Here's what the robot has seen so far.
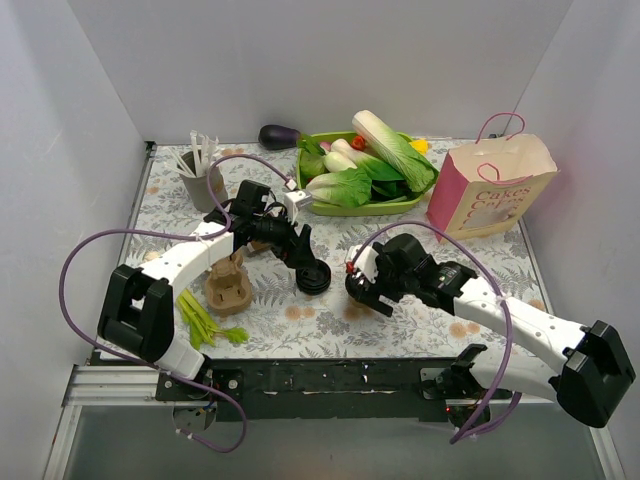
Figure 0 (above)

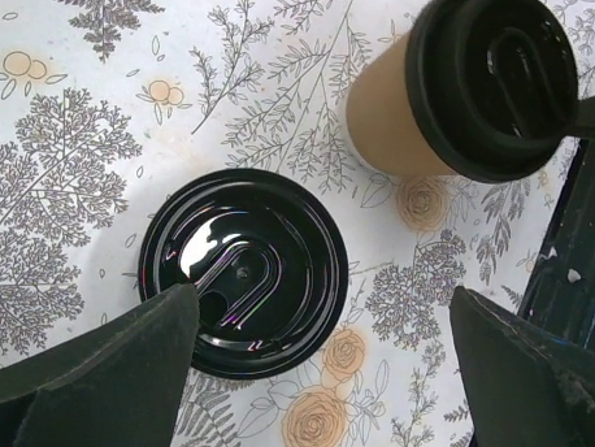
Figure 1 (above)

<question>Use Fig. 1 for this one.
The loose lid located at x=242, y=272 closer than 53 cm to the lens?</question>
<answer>yes</answer>
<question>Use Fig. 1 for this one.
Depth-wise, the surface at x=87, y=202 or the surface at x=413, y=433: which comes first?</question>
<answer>the surface at x=87, y=202</answer>
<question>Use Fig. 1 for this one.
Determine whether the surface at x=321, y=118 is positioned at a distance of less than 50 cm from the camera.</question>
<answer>yes</answer>
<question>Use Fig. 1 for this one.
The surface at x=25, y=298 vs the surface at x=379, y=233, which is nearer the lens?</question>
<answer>the surface at x=25, y=298</answer>
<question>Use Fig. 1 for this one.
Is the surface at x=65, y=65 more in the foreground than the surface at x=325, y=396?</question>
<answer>yes</answer>
